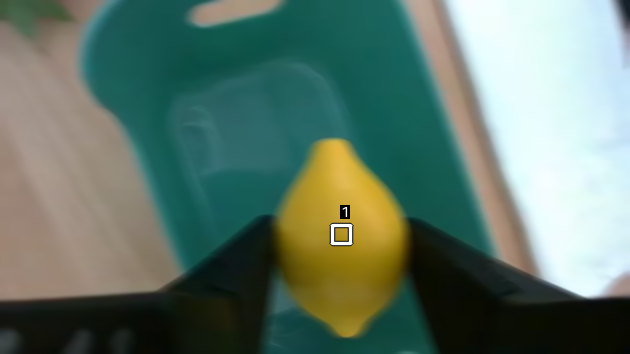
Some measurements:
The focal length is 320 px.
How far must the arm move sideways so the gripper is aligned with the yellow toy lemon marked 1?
left 3 mm

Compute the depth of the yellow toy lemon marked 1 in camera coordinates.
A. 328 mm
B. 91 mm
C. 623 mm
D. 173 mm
B. 91 mm

